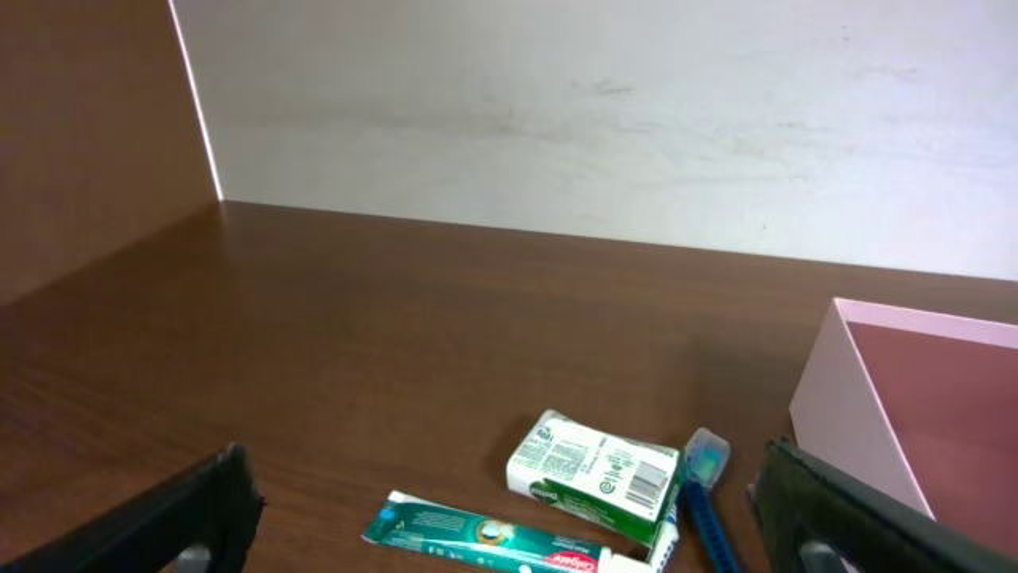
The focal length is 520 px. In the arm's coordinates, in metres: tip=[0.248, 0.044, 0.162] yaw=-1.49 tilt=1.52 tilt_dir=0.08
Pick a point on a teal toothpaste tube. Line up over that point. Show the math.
Teal toothpaste tube: at (419, 526)
Going straight down, the gripper lands: below the picture
Gap right in the picture ~ -0.042 m
Gap up in the picture ~ 0.108 m
Picture right, in the arm's axes = (cos(yaw), sin(yaw)) = (cos(-1.49), sin(-1.49)) = (0.081, -0.997)
Picture up, in the arm's axes = (-sin(yaw), cos(yaw)) = (0.997, 0.081)
Move = gap right * picture right + gap up * picture up = -0.042 * (0.081, -0.997) + 0.108 * (0.997, 0.081) = (0.104, 0.051) m
New position = tip + move = (0.248, 0.044) + (0.104, 0.051) = (0.352, 0.095) m
Length of the move = sqrt(0.104**2 + 0.051**2) = 0.116 m
Lined up before moving (within 0.02 m)? 0.116 >= 0.02, so no
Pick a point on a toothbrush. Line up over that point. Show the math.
Toothbrush: at (708, 451)
Going straight down, the gripper lands: below the picture
Gap right in the picture ~ 0.125 m
Gap up in the picture ~ 0.160 m
Picture right, in the arm's axes = (cos(yaw), sin(yaw)) = (cos(-1.49), sin(-1.49)) = (0.081, -0.997)
Picture up, in the arm's axes = (-sin(yaw), cos(yaw)) = (0.997, 0.081)
Move = gap right * picture right + gap up * picture up = 0.125 * (0.081, -0.997) + 0.160 * (0.997, 0.081) = (0.170, -0.112) m
New position = tip + move = (0.248, 0.044) + (0.170, -0.112) = (0.418, -0.068) m
Length of the move = sqrt(0.170**2 + (-0.112)**2) = 0.204 m
Lined up before moving (within 0.02 m)? 0.204 >= 0.02, so no
